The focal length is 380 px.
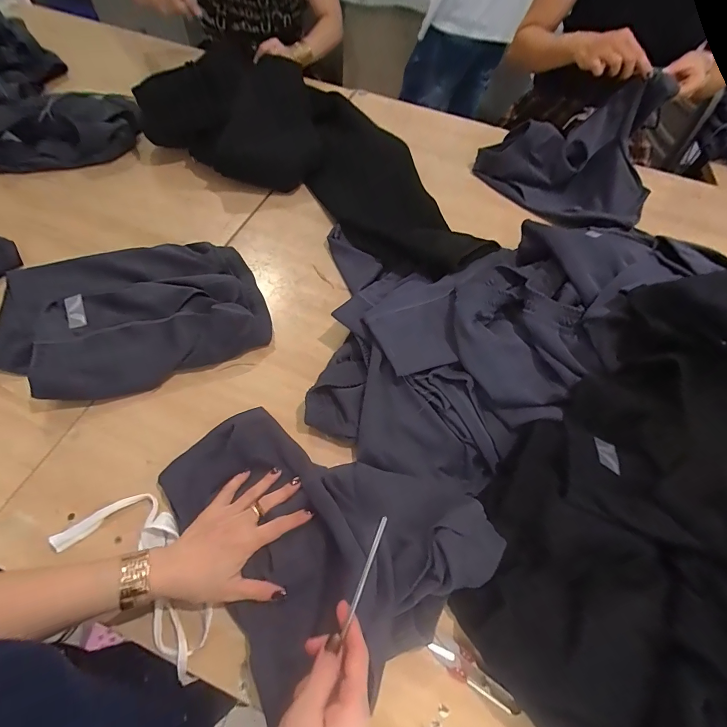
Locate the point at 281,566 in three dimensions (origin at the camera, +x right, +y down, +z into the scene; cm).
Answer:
(-9.2, 22.5, 41.8)

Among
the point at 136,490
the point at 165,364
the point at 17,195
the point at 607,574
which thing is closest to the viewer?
the point at 607,574

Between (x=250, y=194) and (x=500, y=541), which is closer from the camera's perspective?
(x=500, y=541)

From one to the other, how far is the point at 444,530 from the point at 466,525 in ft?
0.090

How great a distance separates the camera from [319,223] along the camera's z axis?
2.328 ft

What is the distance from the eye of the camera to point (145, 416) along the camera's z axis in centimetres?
50.5

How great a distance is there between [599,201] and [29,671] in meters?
1.015

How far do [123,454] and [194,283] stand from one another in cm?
26.4

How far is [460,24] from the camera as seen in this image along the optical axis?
117.4cm

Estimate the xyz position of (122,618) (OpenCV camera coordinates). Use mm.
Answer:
(-255, 268, 393)

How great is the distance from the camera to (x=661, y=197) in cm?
83.9

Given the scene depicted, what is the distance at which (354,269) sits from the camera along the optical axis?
0.649 m

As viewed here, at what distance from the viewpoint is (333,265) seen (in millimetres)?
667

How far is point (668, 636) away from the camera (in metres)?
0.346

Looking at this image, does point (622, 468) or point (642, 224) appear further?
point (642, 224)

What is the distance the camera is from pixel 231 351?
21.51 inches

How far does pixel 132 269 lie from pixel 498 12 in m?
1.326

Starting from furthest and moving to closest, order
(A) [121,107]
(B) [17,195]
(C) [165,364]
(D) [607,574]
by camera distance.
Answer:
1. (A) [121,107]
2. (B) [17,195]
3. (C) [165,364]
4. (D) [607,574]

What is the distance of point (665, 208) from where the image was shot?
0.820m

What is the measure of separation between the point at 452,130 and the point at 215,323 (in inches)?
28.93

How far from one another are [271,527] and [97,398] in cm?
30.7

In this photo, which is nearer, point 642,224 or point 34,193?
point 34,193

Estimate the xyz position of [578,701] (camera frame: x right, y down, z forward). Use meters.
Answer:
(0.200, 0.314, 0.361)
